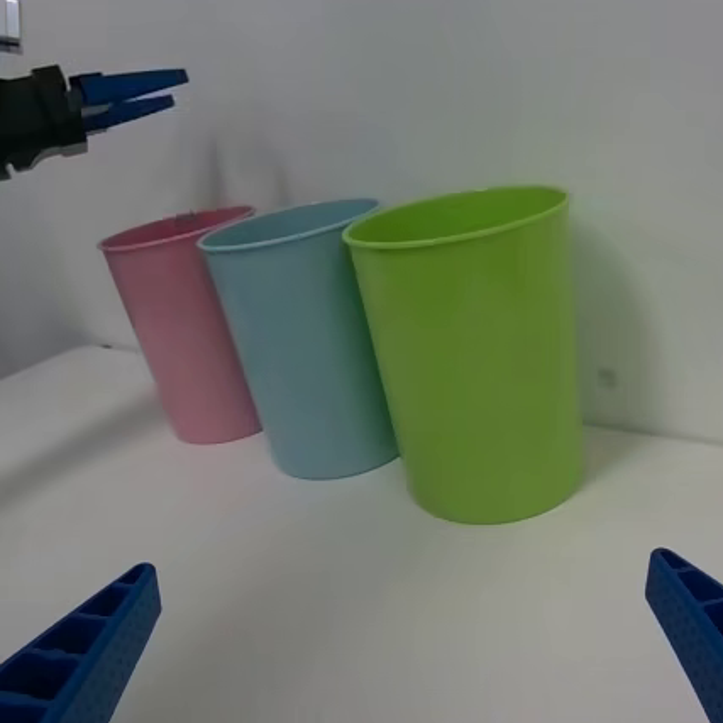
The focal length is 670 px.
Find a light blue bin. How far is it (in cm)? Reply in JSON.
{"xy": [307, 339], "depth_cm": 54.0}
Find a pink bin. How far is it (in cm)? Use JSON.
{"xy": [178, 332], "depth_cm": 65.7}
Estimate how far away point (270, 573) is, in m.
0.507
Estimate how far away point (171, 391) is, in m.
0.701
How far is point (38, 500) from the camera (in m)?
0.677
